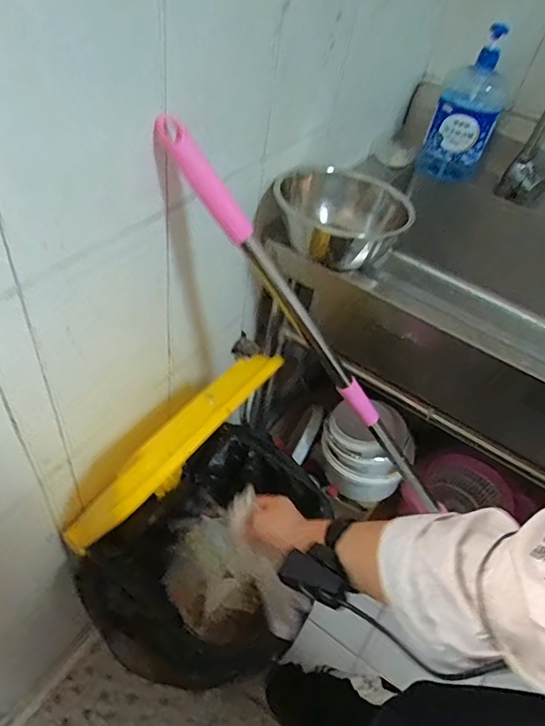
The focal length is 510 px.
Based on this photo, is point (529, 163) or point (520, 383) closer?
point (520, 383)

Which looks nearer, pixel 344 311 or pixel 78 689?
pixel 344 311

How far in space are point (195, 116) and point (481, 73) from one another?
20.81 inches

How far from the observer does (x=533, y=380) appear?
680 mm

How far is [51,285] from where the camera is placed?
0.508m

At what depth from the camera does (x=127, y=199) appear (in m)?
0.540

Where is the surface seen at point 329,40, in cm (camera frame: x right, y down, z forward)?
(7.9, -45.0, 70.5)

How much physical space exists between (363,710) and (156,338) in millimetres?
573

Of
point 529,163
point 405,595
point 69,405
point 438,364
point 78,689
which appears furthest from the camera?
point 78,689

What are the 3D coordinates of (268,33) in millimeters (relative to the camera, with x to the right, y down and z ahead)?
(-4, -387, 593)

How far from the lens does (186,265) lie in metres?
0.690

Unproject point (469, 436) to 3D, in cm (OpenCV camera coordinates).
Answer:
(33.7, 12.5, 86.5)

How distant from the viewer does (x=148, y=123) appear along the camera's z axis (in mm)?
498

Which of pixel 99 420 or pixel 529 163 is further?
pixel 529 163

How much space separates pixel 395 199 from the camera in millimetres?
774

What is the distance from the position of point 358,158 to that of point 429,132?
0.461 feet

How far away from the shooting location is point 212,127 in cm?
69.5

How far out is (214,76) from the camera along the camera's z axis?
0.656 m

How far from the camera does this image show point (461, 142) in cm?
96.3

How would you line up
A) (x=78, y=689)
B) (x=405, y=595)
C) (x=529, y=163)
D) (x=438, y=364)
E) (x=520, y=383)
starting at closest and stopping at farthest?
(x=405, y=595) < (x=520, y=383) < (x=438, y=364) < (x=529, y=163) < (x=78, y=689)

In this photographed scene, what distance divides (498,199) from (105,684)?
1.260 metres

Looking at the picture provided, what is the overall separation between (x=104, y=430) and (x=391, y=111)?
2.653 ft

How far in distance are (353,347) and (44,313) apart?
1.782 ft
